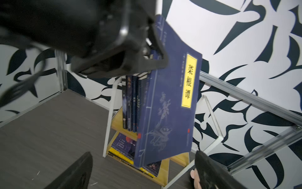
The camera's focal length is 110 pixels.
1. Measure the gap from the fingertips to the navy book located at (170,106).
94 millimetres.
